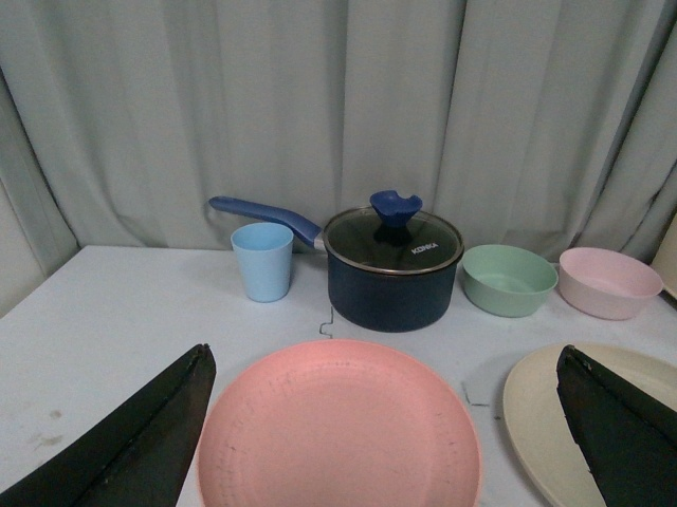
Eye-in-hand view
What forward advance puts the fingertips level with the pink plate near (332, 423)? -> 18.4 cm or so.
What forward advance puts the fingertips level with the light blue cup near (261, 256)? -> 35.9 cm or so.
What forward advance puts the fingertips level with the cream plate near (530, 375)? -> 23.1 cm or so.
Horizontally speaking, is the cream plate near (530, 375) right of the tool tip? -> yep
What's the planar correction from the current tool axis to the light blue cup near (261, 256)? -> You'd move 9.9 cm left and 17.7 cm down.
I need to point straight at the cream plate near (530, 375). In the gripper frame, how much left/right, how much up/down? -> Go 18.6 cm right and 24.4 cm down.
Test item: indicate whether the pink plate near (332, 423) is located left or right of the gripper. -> I'm going with left.
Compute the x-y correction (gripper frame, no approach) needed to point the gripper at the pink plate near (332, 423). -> Go 1.4 cm left and 25.6 cm down.
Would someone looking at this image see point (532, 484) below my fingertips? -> Yep.
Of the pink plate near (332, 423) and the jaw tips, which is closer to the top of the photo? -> The jaw tips are closer to the top edge than the pink plate near (332, 423).
